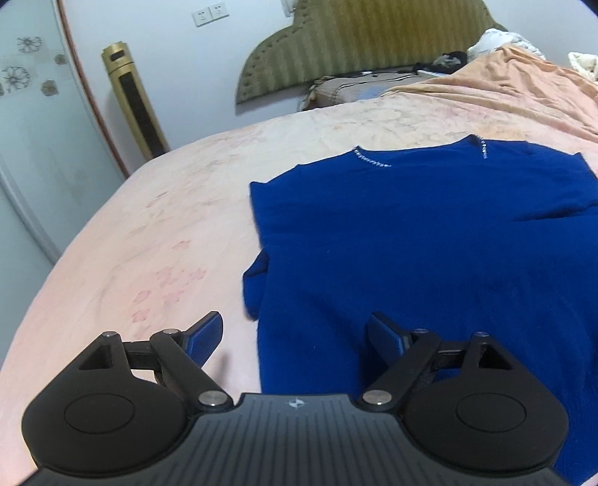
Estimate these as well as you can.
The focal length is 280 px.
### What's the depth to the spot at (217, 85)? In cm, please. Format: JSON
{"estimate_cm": 119.1}

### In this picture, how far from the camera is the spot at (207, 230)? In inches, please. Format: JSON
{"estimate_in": 12.6}

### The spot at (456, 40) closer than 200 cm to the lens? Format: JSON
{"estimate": true}

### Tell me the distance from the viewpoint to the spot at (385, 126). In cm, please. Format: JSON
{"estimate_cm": 44.7}

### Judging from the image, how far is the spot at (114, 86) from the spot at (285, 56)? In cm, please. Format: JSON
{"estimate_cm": 82.2}

